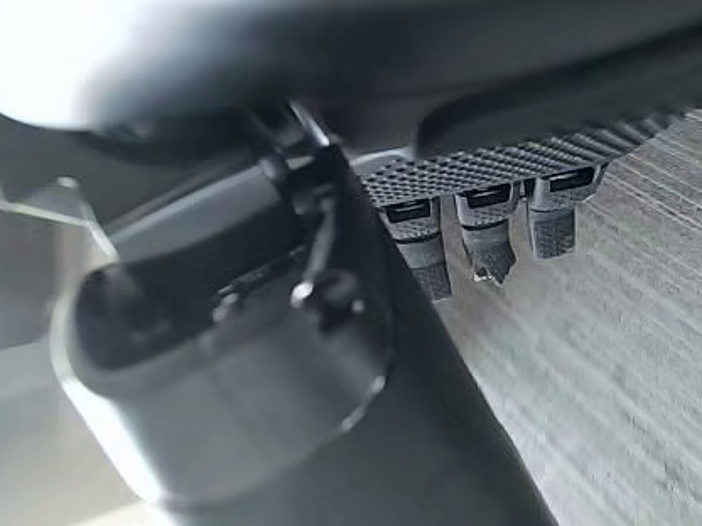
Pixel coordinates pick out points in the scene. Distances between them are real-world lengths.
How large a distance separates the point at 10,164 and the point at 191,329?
0.026 m

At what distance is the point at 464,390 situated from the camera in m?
0.072

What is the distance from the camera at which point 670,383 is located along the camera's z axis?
23.78 inches

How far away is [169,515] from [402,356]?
3.0cm

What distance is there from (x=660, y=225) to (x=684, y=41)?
0.631 metres

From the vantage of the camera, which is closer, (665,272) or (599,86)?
(599,86)

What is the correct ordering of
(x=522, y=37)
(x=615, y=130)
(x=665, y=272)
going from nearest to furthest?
(x=522, y=37) → (x=615, y=130) → (x=665, y=272)

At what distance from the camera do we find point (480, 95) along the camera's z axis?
64 millimetres

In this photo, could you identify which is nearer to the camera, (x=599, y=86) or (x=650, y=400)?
(x=599, y=86)

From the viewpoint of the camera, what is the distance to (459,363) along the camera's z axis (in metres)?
0.073

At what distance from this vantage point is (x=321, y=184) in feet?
0.206

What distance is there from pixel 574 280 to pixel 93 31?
0.737 metres

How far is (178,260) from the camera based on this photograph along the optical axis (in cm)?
6.0

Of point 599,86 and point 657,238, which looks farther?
point 657,238

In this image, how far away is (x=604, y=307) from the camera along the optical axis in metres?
0.667

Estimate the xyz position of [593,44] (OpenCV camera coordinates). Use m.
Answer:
(0.029, -0.026, 0.057)

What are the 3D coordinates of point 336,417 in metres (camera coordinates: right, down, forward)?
(-0.001, 0.017, 0.059)

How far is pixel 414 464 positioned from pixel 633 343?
68.3 centimetres

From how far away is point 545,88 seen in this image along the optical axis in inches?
2.49

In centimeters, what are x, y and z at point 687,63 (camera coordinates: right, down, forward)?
(4.4, -2.6, 6.0)

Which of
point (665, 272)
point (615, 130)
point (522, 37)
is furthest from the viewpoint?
point (665, 272)

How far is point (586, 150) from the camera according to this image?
0.277ft

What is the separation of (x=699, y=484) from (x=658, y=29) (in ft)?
2.374
